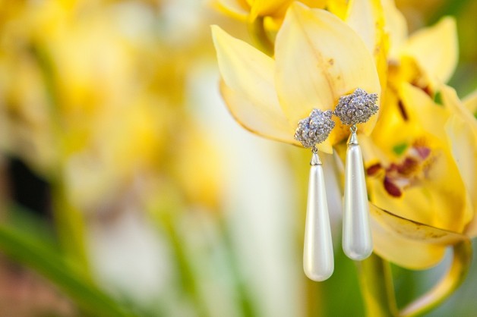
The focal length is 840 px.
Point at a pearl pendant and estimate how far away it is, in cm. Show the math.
Location: (356, 206)
Edges: (353, 132), (358, 259)
Apparent size = √((358 - 353)² + (259 - 132)²) = 127 px
Real size ≈ 3.4 cm
Depth = focal length × real size / apparent size = 840 × 3.4 / 127 = 22.5 cm
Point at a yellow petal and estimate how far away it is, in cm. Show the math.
Location: (250, 88)
Edges: (215, 26), (285, 141)
Apparent size = √((285 - 215)² + (141 - 26)²) = 135 px
Real size ≈ 3.8 cm
Depth = focal length × real size / apparent size = 840 × 3.8 / 135 = 23.6 cm
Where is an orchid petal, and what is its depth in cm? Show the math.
Location: (320, 64)
Edges: (296, 2), (346, 134)
Apparent size = √((346 - 296)² + (134 - 2)²) = 141 px
Real size ≈ 3.8 cm
Depth = focal length × real size / apparent size = 840 × 3.8 / 141 = 22.6 cm
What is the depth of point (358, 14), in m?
0.23
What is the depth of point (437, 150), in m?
0.25
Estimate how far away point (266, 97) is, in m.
0.23
